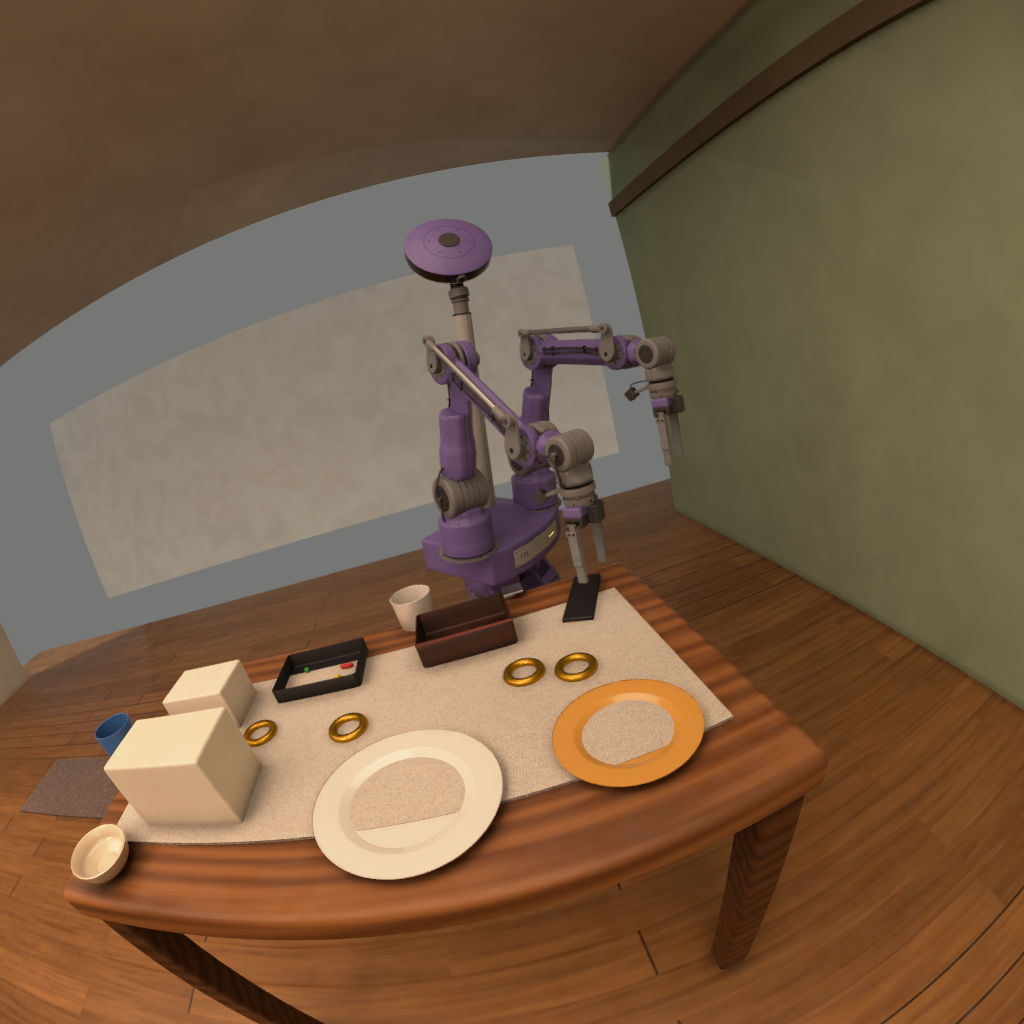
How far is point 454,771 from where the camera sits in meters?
0.557

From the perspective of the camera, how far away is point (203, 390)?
15.828 ft

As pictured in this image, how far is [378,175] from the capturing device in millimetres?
2301

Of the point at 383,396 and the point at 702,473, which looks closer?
the point at 702,473

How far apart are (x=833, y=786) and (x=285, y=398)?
5830 mm

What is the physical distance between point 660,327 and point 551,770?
9.799ft

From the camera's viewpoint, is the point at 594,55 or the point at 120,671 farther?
the point at 120,671

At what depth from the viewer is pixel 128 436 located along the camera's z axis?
4730 mm

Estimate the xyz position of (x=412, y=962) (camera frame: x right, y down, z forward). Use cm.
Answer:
(-25.8, 117.0, 82.2)

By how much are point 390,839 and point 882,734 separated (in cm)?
153.4

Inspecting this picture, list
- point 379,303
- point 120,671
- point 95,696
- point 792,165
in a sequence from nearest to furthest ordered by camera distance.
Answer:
1. point 792,165
2. point 95,696
3. point 120,671
4. point 379,303

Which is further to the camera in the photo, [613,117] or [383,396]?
[383,396]

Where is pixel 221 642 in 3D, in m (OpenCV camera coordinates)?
(-2.185, 0.981, 3.029)

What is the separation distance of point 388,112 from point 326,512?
180.67 inches

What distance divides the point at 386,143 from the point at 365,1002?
3.444 meters

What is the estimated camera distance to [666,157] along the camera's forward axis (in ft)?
6.622

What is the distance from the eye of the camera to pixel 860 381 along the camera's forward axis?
1450mm

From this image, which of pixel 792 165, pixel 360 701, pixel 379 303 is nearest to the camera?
pixel 360 701

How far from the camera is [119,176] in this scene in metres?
1.202

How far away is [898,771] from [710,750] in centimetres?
114.3

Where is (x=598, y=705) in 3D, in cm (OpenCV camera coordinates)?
(12.1, 27.0, 61.9)

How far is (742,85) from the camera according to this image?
1.288m

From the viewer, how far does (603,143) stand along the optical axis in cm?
243.5
